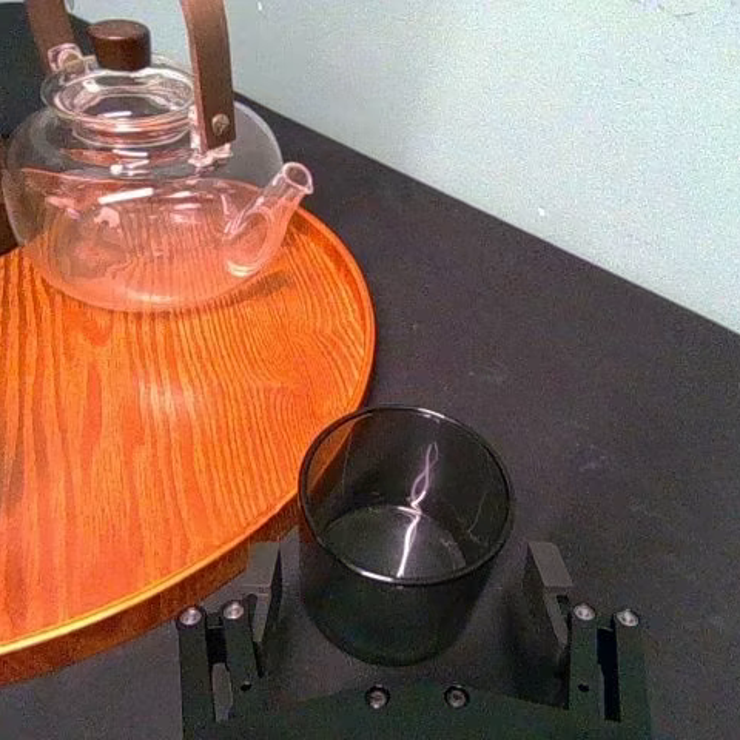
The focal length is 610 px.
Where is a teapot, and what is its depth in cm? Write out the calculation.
Pixel: (151, 193)
Edges: (6, 155), (279, 155)
Apparent size = 279 - 6 = 273 px
Physical size ≈ 13.2 cm
Depth = focal length * physical size / apparent size = 610 * 13.2 / 273 = 29.5 cm
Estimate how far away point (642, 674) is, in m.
0.14
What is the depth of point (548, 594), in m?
0.16
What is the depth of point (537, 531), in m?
0.24
